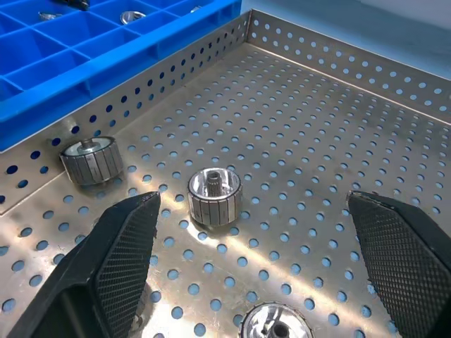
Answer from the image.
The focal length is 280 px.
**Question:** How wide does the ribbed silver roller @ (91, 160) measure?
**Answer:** I'd say 1.5 inches.

